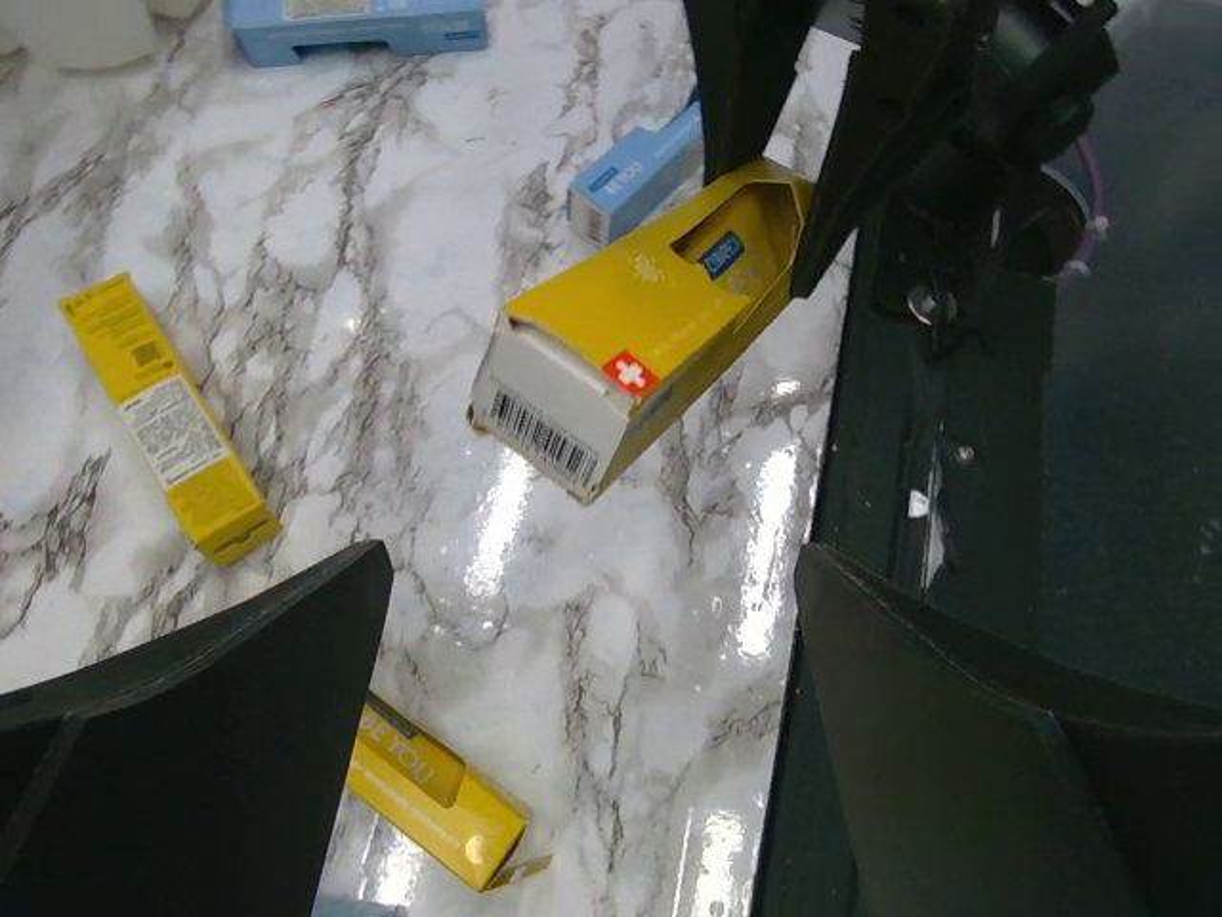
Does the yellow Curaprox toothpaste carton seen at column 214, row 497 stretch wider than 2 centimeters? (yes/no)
yes
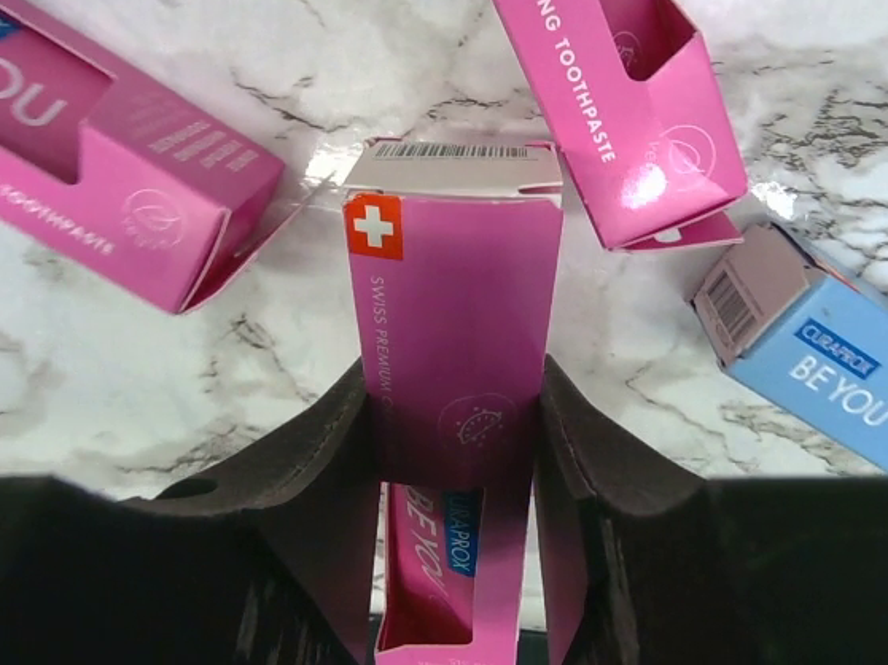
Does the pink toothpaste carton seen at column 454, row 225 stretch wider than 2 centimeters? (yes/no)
yes
